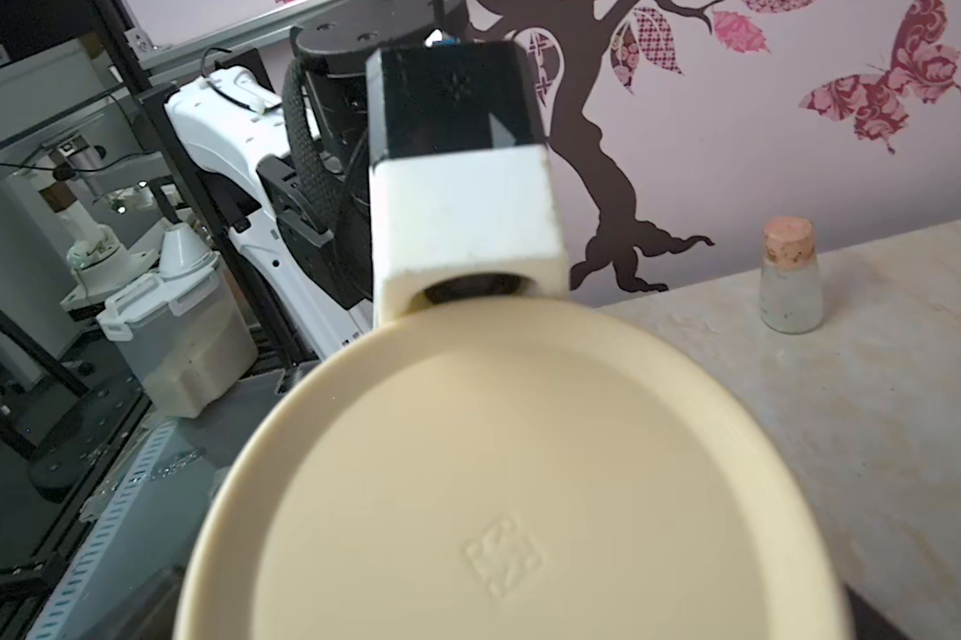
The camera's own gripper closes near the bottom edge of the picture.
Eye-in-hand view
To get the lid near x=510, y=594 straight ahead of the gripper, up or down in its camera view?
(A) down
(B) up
B
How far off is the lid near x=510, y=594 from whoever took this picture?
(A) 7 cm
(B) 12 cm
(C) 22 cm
A
